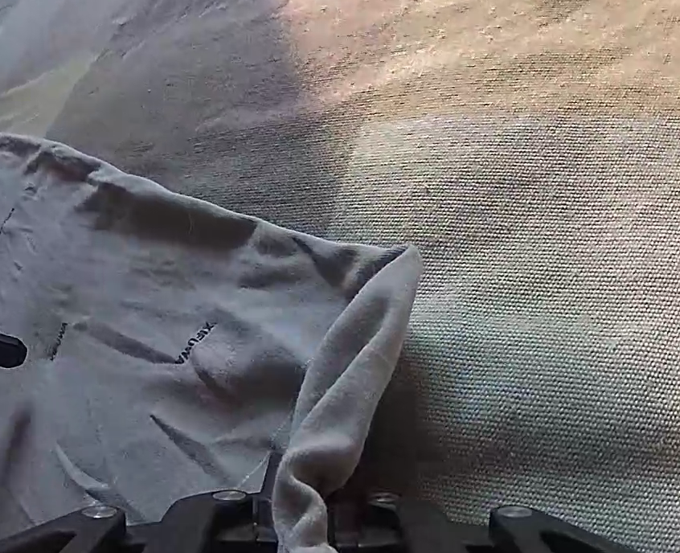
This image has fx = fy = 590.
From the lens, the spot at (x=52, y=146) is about 33.0 centimeters away.
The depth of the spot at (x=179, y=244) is 23.7 centimeters.
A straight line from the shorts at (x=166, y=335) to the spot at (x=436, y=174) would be 11.2 centimeters long.
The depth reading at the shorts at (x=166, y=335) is 21.4 centimeters.
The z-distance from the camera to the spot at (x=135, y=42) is 36.9 centimeters.
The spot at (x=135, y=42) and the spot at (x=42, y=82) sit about 11.1 centimeters from each other.
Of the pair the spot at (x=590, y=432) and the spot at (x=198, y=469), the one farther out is the spot at (x=198, y=469).
